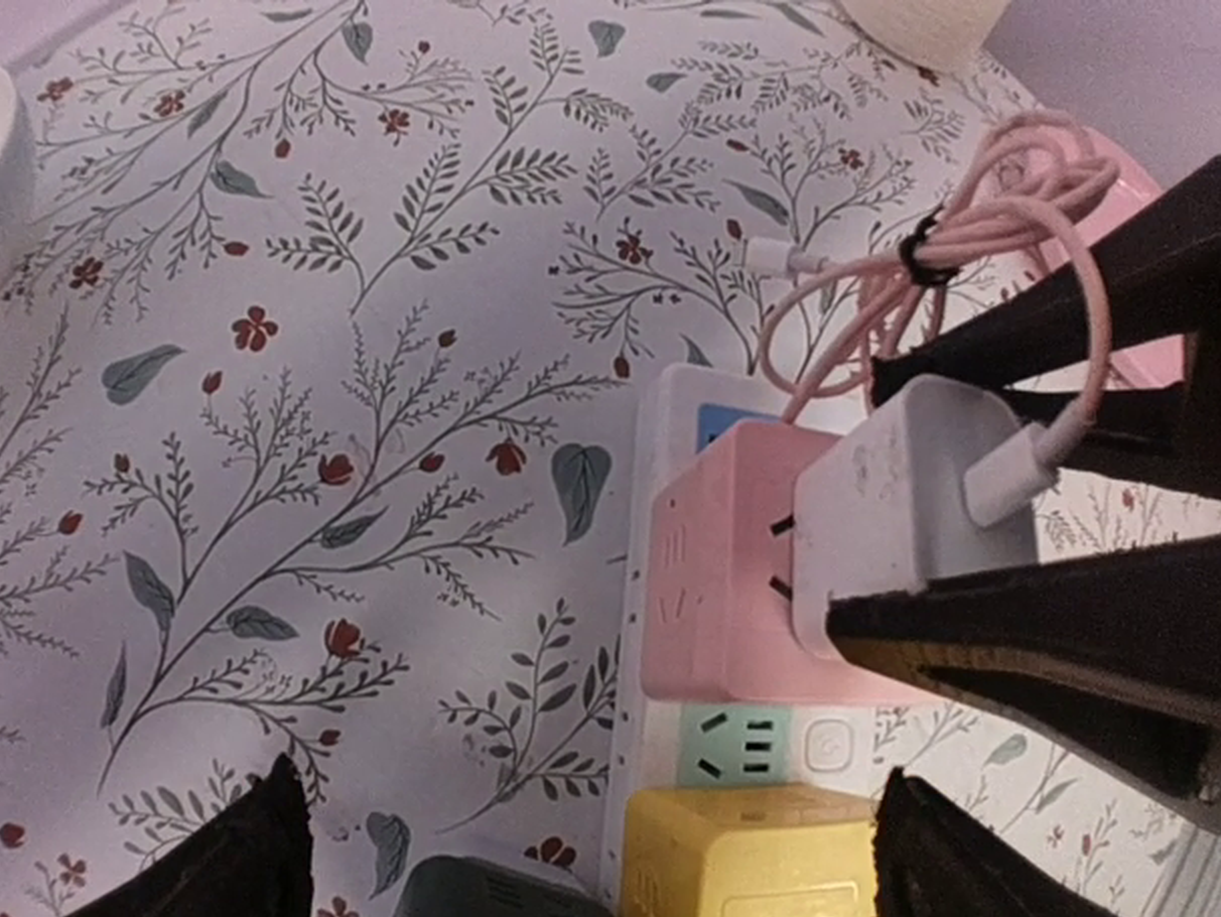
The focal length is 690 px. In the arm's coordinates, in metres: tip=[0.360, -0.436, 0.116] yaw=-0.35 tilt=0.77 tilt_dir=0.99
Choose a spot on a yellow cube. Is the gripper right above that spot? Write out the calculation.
Yellow cube: pixel (758, 887)
Going straight down, the gripper lands at: (516, 751)
Gap right in the image ≈ 0.038 m
Gap up in the image ≈ -0.021 m
Image right, in the arm's axes = (cos(yaw), sin(yaw)) = (cos(-0.35), sin(-0.35)) = (0.939, -0.343)
Image up, in the arm's axes = (-sin(yaw), cos(yaw)) = (0.343, 0.939)
Move = gap right · image right + gap up · image up = 0.038 · (0.939, -0.343) + (-0.021) · (0.343, 0.939) = (0.028, -0.033) m
Goal = tip + move = (0.360, -0.436) + (0.028, -0.033) = (0.388, -0.469) m
Distance to move = √(0.028² + (-0.033)²) = 0.043 m
Lined up (within 0.02 m)? 0.043 ≥ 0.02, so no
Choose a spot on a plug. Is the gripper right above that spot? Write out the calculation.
Plug: pixel (919, 504)
Going straight down, the gripper lands at: (516, 751)
Gap right in the image ≈ 0.045 m
Gap up in the image ≈ 0.045 m
Image right, in the arm's axes = (cos(yaw), sin(yaw)) = (cos(-0.35), sin(-0.35)) = (0.939, -0.343)
Image up, in the arm's axes = (-sin(yaw), cos(yaw)) = (0.343, 0.939)
Move = gap right · image right + gap up · image up = 0.045 · (0.939, -0.343) + 0.045 · (0.343, 0.939) = (0.058, 0.027) m
Goal = tip + move = (0.360, -0.436) + (0.058, 0.027) = (0.418, -0.409) m
Distance to move = √(0.058² + 0.027²) = 0.064 m
Lined up (within 0.02 m)? 0.064 ≥ 0.02, so no
